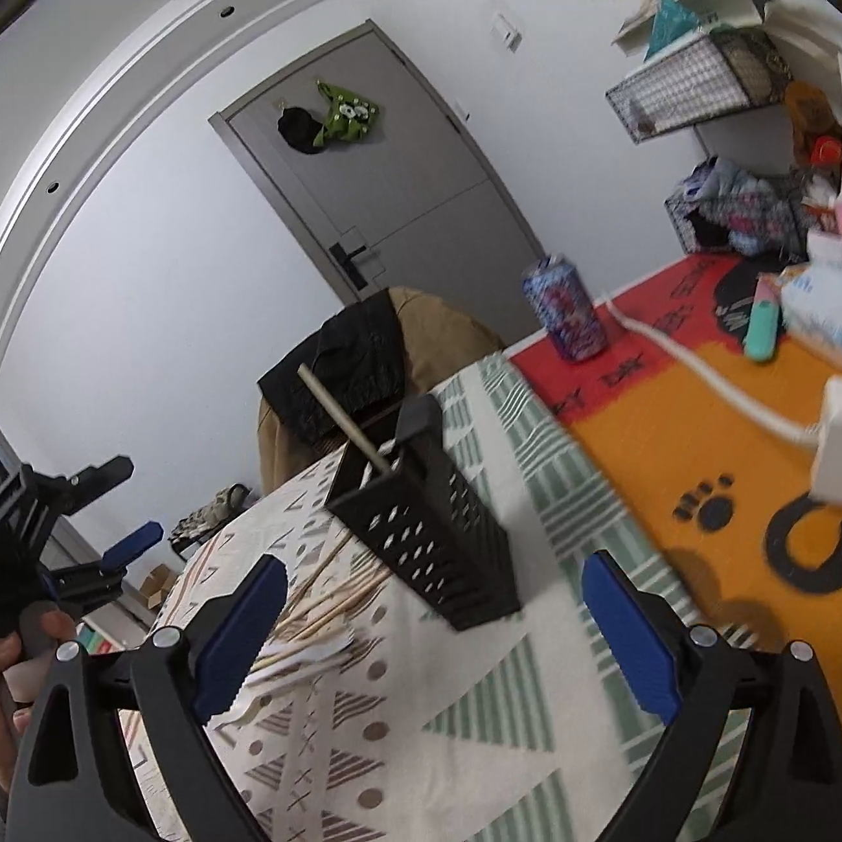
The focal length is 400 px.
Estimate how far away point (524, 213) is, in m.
1.502
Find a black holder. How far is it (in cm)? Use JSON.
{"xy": [420, 515], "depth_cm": 18.3}
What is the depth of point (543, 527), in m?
0.258
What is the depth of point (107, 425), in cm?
175.3
